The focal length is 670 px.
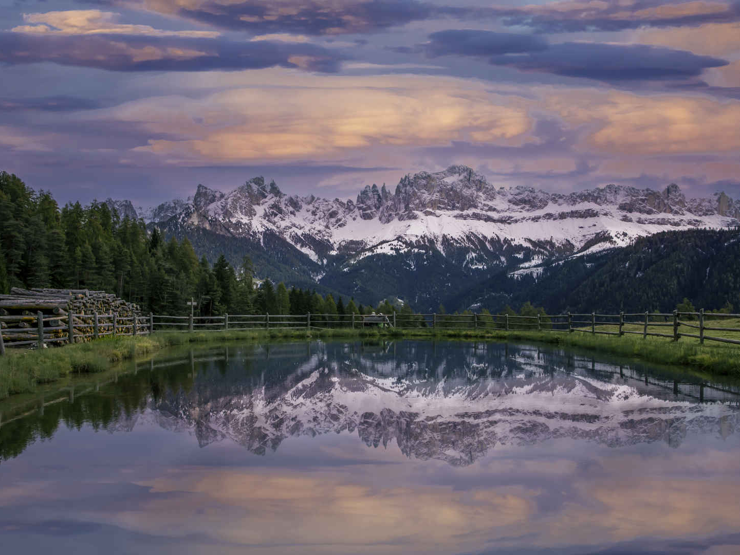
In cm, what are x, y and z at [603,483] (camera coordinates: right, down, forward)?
(321, 284, 927)

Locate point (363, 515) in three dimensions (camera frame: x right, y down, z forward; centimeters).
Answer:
(-9, 288, 811)

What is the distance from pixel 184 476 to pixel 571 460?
593 centimetres

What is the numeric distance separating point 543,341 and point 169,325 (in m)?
27.1

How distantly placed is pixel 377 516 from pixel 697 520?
3707 millimetres

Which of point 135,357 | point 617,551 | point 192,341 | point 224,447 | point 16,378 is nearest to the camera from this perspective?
point 617,551

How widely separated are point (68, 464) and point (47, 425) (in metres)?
3.44

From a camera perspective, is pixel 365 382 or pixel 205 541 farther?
pixel 365 382

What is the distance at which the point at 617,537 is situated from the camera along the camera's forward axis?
737 centimetres

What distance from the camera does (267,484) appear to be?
9.29 m

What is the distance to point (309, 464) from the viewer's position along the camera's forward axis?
34.5 feet

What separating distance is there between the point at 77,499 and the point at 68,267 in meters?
77.7

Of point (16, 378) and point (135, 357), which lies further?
point (135, 357)

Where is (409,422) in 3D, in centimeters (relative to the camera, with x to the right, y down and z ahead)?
(82, 303, 1397)

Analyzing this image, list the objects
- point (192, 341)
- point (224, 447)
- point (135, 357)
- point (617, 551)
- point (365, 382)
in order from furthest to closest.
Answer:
point (192, 341)
point (135, 357)
point (365, 382)
point (224, 447)
point (617, 551)

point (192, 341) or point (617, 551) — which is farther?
point (192, 341)

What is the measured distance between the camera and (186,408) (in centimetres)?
1552

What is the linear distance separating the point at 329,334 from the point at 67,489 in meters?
42.8

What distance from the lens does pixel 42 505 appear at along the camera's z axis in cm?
832

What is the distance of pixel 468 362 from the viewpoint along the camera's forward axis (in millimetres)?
28448

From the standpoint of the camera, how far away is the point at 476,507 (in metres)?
8.35

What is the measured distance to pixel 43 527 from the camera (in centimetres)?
759

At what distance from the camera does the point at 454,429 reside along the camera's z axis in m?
13.0
